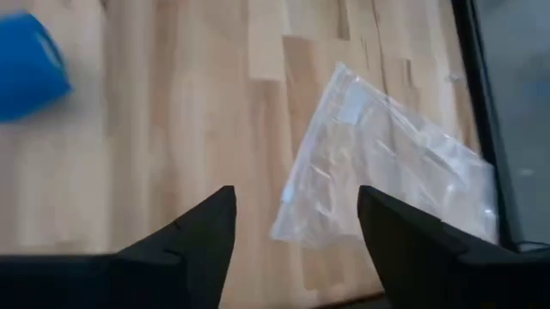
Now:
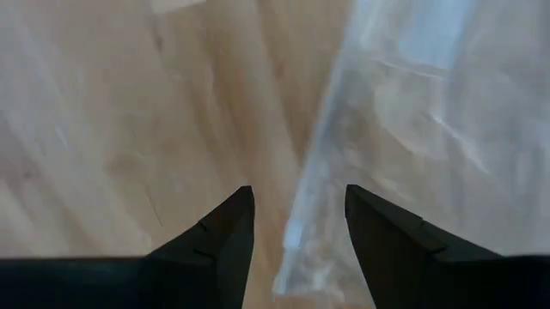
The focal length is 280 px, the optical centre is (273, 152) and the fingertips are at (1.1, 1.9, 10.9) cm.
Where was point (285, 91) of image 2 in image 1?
[293, 119]
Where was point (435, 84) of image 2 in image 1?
[350, 129]
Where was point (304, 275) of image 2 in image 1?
[291, 223]
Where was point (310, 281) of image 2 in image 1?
[293, 231]
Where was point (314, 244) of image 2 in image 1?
[300, 200]
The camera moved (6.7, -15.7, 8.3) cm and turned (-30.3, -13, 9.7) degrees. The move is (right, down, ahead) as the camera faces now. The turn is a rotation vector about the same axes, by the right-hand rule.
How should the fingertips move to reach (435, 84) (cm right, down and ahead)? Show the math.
In image 1: (350, 129)
Lens distortion: small
With the camera's turn undone = (350, 129) rotated by (30.3, 13, -9.7) degrees = (433, -84)
Disparity in y = -84 − 84 = -168 px
Pixels from centre = -84 − 152 = -236 px
Depth = (focal length × move down − pixels from centre × move ahead) / disparity = (280 × (-15.7) − (-236) × 8.3) / (-168) = (-4396 − (-1958.8)) / (-168) = -2437.2 / (-168) = 14.5 cm
Right of the camera = (x − centre x) × depth / focal length = (435 − 273) × 14.5 / 280 = 8.4 cm
Down from the camera = (y − centre y) × depth / focal length = (84 − 152) × 14.5 / 280 = -3.5 cm
From the fingertips = (right, down, depth) − fingertips = (8.4, -3.5, 14.5) − (1.1, 1.9, 10.9) = (7.3, -5.4, 3.6) cm
Would closing now pinch that exact spot? no
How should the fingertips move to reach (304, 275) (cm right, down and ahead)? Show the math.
In image 1: (291, 223)
Lens distortion: small
With the camera's turn undone = (291, 223) rotated by (30.3, 13, -9.7) degrees = (358, 61)
Disparity in y = 61 − 275 = -214 px
Pixels from centre = 61 − 152 = -91 px
Depth = (focal length × move down − pixels from centre × move ahead) / disparity = (280 × (-15.7) − (-91) × 8.3) / (-214) = (-4396 − (-755.3)) / (-214) = -3640.7 / (-214) = 17.0 cm
Right of the camera = (x − centre x) × depth / focal length = (304 − 273) × 17.0 / 280 = 1.9 cm
Down from the camera = (y − centre y) × depth / focal length = (275 − 152) × 17.0 / 280 = 7.5 cm
From the fingertips = (right, down, depth) − fingertips = (1.9, 7.5, 17.0) − (1.1, 1.9, 10.9) = (0.8, 5.6, 6.1) cm
Would closing now pinch that exact spot? no
